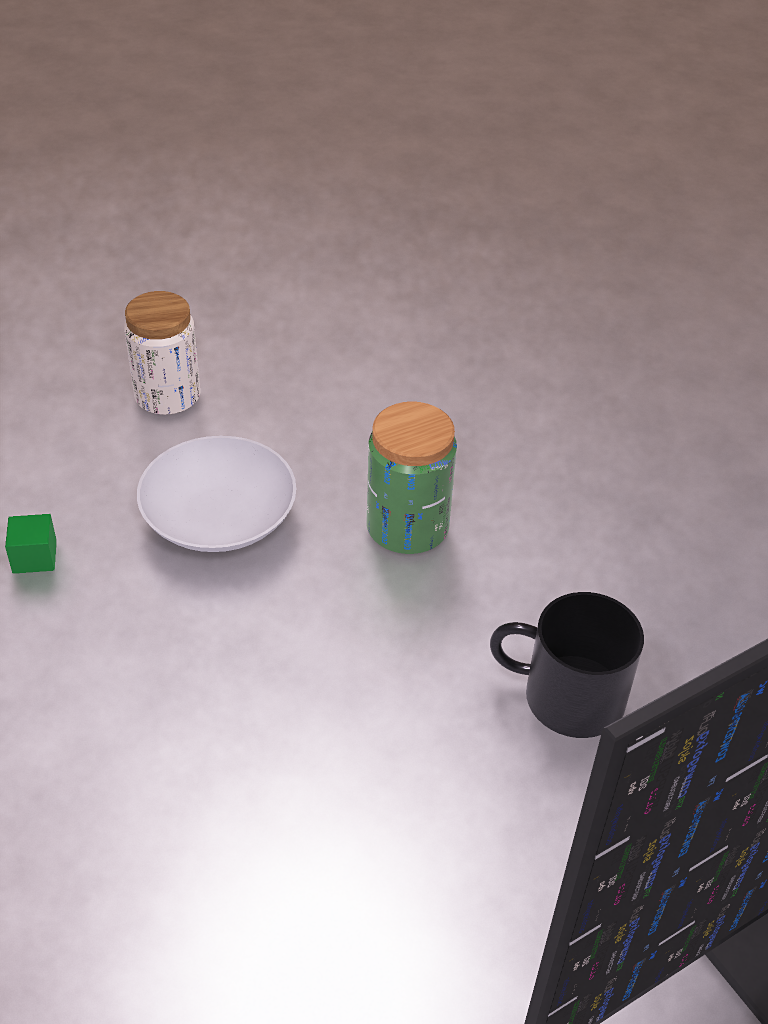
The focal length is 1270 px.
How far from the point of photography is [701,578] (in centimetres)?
118.5

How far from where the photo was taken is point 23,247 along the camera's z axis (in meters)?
1.522

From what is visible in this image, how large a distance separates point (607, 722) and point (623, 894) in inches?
15.26

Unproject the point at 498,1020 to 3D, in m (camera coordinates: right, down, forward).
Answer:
(0.080, 0.356, 0.891)

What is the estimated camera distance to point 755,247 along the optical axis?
1.567 m

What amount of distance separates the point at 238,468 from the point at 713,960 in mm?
625

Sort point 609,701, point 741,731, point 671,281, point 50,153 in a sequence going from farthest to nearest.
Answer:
point 50,153 > point 671,281 > point 609,701 > point 741,731

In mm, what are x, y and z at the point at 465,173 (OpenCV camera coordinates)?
(107, -444, 1667)

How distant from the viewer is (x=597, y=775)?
1.816 ft

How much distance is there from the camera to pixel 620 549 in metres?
1.207

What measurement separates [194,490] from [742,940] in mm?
639

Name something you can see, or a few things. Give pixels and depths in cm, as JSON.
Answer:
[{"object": "jar", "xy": [162, 352], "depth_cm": 125.5}, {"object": "block", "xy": [31, 543], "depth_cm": 114.0}]

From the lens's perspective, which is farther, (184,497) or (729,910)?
(184,497)

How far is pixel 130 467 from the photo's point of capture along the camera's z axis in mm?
1265

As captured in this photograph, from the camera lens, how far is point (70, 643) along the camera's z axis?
3.642 ft

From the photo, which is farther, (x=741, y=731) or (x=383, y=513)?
(x=383, y=513)

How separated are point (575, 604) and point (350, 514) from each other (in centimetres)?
26.6

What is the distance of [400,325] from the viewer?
56.60 inches
